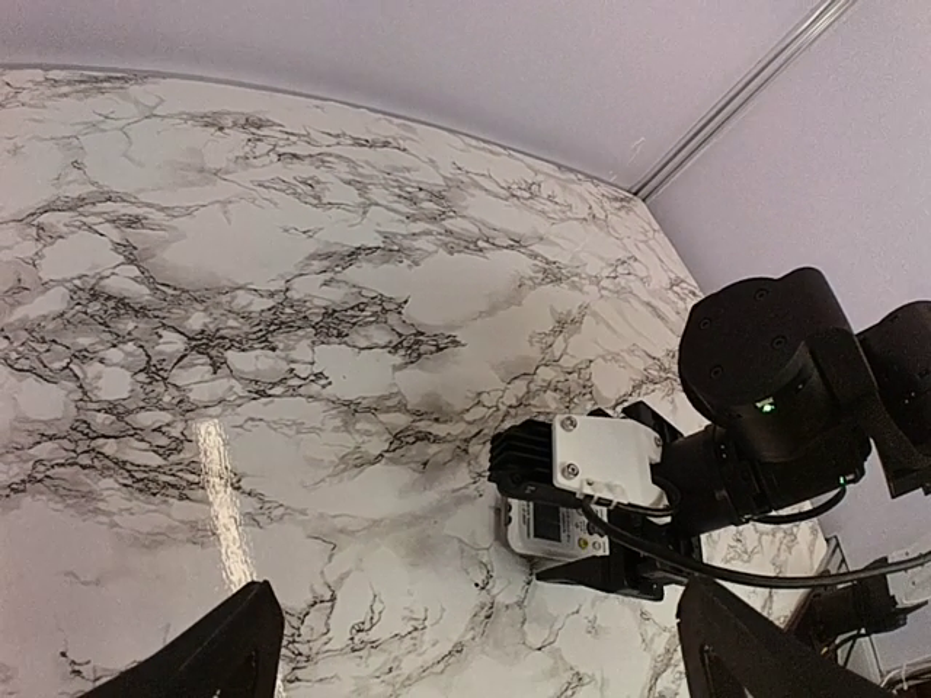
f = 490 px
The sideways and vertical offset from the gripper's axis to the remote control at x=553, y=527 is 5 cm right and 14 cm down.
